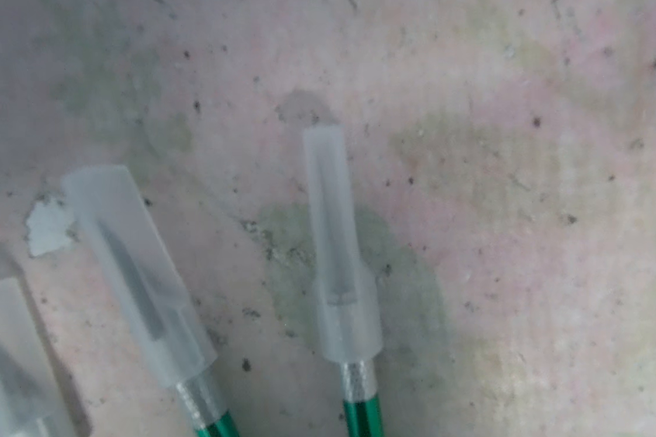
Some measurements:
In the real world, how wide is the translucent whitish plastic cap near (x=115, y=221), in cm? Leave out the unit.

1.4

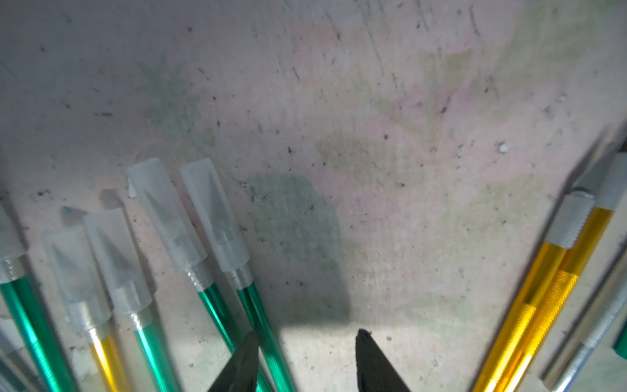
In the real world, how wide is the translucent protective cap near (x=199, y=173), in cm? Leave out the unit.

1.3

